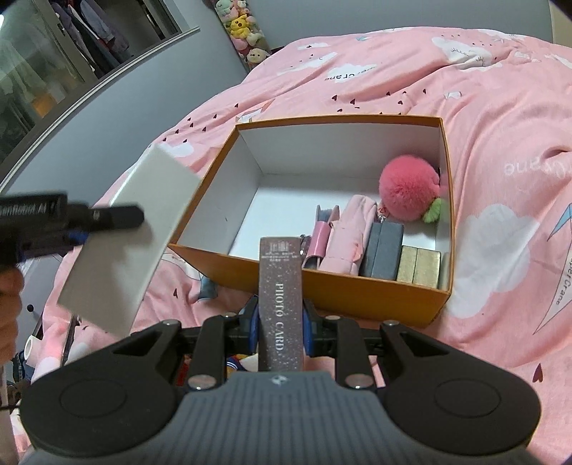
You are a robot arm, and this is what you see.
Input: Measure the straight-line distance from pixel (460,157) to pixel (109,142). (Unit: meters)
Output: approximately 1.581 m
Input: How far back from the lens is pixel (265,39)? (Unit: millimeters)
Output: approximately 1794 mm
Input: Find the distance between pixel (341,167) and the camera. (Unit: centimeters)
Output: approximately 39.2 cm
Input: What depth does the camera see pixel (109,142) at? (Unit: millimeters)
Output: approximately 1214 mm
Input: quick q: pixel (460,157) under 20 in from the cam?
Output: yes
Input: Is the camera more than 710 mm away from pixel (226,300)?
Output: no
